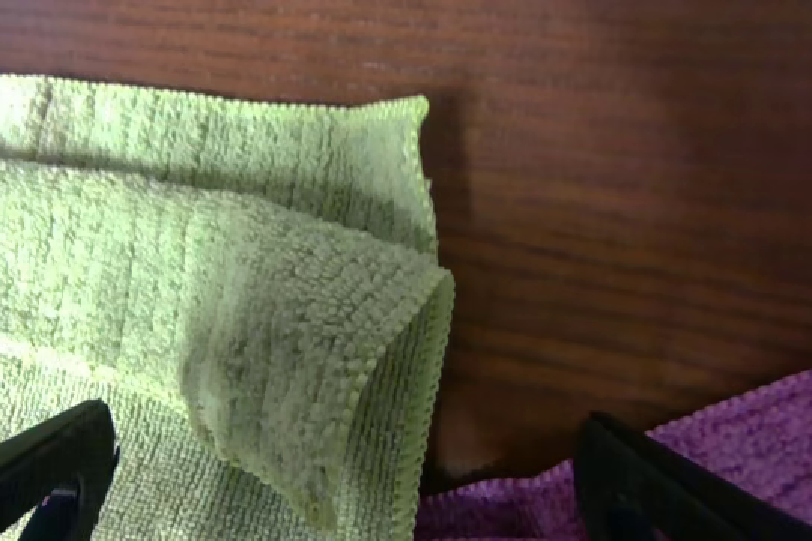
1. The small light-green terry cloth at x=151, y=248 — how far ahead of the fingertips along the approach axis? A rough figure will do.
Roughly 4 cm.
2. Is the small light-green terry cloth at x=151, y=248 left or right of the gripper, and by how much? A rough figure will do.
From here, 5 cm left.
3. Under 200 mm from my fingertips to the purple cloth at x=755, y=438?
yes
